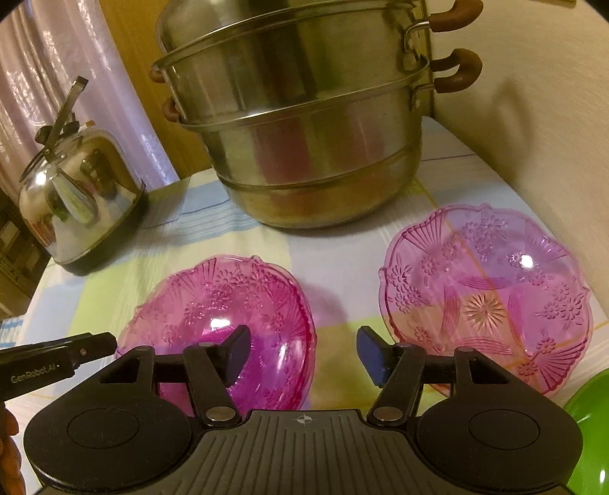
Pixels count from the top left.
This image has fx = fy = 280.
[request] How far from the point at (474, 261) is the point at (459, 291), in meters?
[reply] 0.036 meters.
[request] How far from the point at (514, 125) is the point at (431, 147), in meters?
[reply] 0.141 meters.
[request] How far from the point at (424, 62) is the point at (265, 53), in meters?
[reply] 0.147 meters.
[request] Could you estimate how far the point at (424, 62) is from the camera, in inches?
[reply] 7.7 inches.
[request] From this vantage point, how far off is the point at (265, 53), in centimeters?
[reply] 16.0 centimeters.
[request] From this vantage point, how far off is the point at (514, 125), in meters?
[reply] 0.249 meters.
